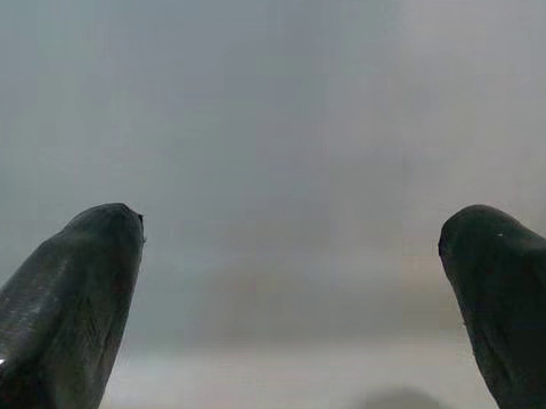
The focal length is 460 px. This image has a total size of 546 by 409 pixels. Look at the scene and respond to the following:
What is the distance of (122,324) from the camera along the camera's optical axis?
8.5 cm

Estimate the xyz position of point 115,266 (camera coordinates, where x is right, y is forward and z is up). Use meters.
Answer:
(-0.027, 0.078, -0.011)

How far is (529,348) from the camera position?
0.234ft

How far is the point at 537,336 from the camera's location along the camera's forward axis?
70 mm

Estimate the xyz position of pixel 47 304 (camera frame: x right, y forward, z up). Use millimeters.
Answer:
(-31, 61, -14)

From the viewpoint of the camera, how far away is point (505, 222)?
0.091m

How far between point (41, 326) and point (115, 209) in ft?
0.116

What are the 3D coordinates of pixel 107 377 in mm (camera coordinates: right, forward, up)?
(-29, 79, -30)

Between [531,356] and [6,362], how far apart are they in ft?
0.240

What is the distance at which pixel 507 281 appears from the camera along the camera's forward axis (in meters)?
0.077

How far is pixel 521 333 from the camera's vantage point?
7.3cm

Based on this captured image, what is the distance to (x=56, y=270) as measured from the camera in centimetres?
6.6

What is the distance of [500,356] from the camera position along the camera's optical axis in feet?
0.258

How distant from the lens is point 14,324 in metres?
0.058
